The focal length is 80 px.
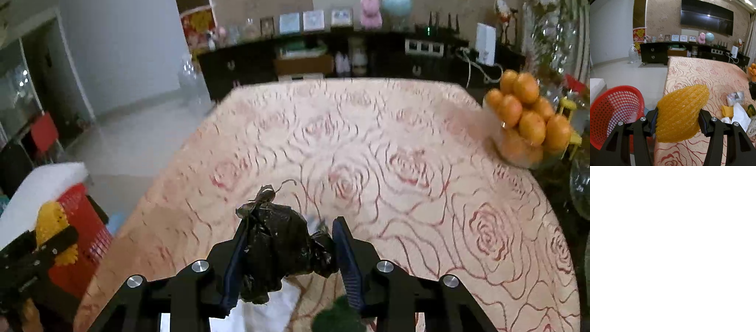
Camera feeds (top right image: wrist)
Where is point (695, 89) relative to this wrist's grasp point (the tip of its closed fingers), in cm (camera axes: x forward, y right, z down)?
(-3.2, 2.0, -3.0)

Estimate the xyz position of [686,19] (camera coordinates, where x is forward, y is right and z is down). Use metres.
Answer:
(1.163, 0.233, -1.247)

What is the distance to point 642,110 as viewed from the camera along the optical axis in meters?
0.141

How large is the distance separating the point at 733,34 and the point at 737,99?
6.830ft

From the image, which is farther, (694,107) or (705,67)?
(705,67)

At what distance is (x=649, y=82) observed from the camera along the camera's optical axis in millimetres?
1033

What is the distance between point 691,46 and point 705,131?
5.131 ft

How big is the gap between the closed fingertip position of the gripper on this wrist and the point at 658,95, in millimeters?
735

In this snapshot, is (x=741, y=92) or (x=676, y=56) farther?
(x=676, y=56)

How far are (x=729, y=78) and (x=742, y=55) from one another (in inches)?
58.66

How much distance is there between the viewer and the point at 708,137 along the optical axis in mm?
148

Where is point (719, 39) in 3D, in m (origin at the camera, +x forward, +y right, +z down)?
(1.402, 1.081, -1.043)

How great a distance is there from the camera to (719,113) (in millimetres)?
205

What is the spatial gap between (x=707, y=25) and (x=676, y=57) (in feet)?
4.376

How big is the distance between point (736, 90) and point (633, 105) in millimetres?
451

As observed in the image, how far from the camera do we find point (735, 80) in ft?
1.199

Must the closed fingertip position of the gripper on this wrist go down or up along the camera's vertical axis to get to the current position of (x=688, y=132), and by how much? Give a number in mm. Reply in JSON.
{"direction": "down", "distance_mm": 18}

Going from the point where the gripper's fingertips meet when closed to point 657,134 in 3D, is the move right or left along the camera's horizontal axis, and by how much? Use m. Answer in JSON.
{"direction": "left", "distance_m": 0.026}

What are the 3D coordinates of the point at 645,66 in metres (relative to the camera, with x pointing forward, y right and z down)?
(1.433, -0.525, -0.317)

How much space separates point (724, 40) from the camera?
1404mm

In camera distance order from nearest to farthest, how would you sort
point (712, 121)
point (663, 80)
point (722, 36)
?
point (712, 121), point (663, 80), point (722, 36)

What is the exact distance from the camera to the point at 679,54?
1363mm

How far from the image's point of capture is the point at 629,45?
162.8 cm

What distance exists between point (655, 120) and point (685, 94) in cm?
4.8

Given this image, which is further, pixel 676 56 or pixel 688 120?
pixel 676 56

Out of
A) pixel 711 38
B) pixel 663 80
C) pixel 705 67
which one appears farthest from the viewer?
pixel 711 38

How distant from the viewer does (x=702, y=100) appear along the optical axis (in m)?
0.093
